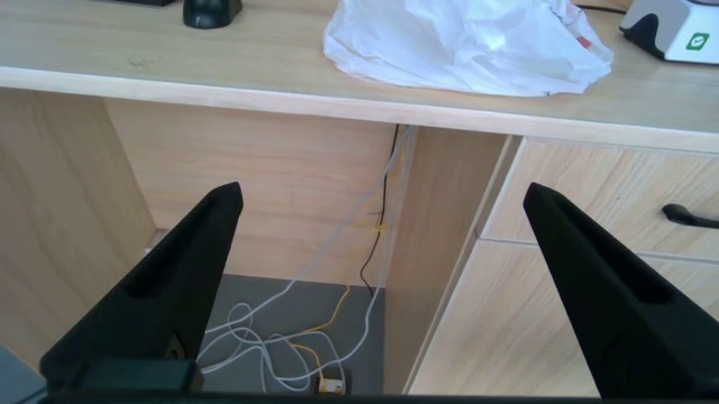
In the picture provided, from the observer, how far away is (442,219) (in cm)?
48.9

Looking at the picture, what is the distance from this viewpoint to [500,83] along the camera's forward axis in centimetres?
26.7

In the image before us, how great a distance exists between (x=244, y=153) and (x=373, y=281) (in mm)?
525

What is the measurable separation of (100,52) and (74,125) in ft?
1.63

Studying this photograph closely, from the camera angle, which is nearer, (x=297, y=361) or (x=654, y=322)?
(x=654, y=322)

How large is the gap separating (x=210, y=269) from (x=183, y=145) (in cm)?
80.7

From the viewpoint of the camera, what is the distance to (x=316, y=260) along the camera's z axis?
3.454 ft

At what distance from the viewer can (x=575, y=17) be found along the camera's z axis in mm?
360

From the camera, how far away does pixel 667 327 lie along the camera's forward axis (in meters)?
0.07

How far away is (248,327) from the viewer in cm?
101.0

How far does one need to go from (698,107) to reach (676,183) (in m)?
0.07

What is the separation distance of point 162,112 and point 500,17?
0.74 metres

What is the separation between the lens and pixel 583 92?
306 mm

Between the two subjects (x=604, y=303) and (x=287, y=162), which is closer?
(x=604, y=303)

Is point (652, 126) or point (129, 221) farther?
point (129, 221)

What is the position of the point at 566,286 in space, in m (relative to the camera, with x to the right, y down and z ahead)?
(0.060, 0.023, 0.105)

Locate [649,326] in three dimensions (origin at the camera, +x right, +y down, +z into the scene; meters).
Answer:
(0.059, 0.024, 0.074)

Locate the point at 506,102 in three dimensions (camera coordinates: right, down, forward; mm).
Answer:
(112, -78, 279)

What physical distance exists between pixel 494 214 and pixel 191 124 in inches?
26.55

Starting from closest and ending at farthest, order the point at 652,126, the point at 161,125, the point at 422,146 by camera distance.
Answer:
1. the point at 652,126
2. the point at 422,146
3. the point at 161,125

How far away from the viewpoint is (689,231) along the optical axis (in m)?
0.34

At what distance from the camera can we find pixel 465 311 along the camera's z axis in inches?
17.48

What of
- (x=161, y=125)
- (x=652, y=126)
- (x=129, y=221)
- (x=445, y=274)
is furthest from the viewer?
(x=129, y=221)
